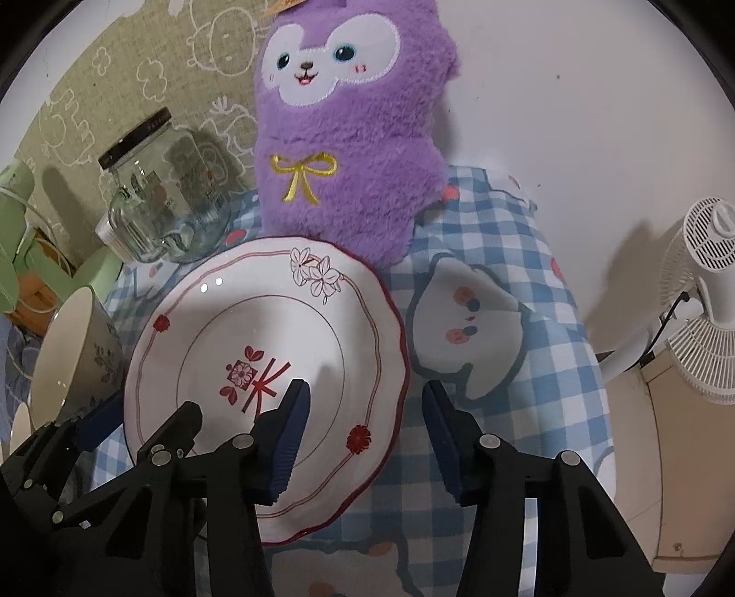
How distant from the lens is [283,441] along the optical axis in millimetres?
80

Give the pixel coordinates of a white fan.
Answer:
(708, 294)

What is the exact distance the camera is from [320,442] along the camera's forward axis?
0.125 meters

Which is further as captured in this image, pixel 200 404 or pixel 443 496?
pixel 200 404

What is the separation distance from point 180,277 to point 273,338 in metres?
0.139

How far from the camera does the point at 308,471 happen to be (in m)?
0.113

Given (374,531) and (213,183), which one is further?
(213,183)

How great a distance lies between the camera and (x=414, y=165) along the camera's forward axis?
13.6 cm

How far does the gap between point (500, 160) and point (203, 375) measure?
0.320 meters

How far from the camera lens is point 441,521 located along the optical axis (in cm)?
10.3

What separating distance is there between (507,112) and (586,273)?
327 mm

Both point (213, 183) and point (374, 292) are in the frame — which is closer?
point (374, 292)

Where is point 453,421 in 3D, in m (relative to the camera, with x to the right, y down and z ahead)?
(0.029, 0.034, 0.084)

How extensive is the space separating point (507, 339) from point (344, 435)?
0.095 m

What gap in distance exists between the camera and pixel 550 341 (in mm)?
130

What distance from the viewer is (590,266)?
35.3 centimetres

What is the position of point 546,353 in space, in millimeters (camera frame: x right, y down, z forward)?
(97, 20, 128)

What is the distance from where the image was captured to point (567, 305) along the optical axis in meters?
0.146
